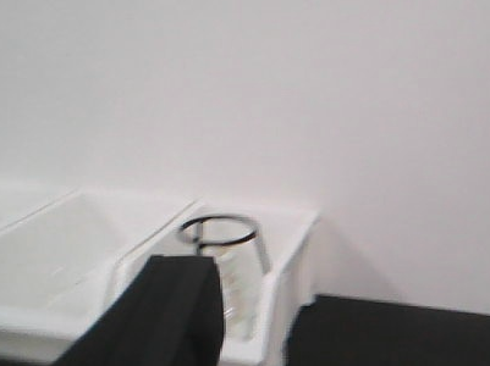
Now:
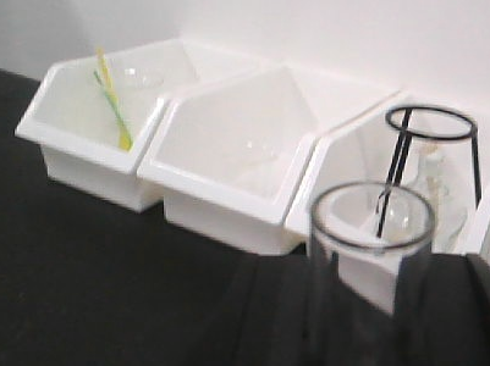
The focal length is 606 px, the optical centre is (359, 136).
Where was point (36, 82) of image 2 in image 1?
out of view
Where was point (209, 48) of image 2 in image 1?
[6, 183]
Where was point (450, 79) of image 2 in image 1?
[238, 184]
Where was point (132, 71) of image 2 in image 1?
out of view
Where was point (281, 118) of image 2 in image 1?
[88, 240]
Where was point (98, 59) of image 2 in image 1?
out of view
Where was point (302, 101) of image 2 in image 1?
[107, 221]
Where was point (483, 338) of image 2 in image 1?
on the gripper
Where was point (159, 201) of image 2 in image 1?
out of view
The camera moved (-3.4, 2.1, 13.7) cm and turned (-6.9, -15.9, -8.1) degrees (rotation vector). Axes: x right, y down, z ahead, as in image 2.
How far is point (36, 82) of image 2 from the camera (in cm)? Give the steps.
In image 1: out of view, so can't triangulate
Depth by eye ≈ 94.2 cm
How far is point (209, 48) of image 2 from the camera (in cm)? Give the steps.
In image 1: (6, 183)
Lens distortion: small
Without the rotation = (6, 183) rotated by (6.9, 15.9, 8.1) degrees = (206, 75)
Shift in y = 75 − 48 = 27 px
Pixels from centre = 75 − 136 = -61 px
Depth = (focal length × move down − pixels from centre × move ahead) ÷ shift = (606 × 2.1 − (-61) × 13.7) ÷ 27 = (1272.6 − (-835.7)) ÷ 27 = 2108.3 ÷ 27 = 78.1 cm
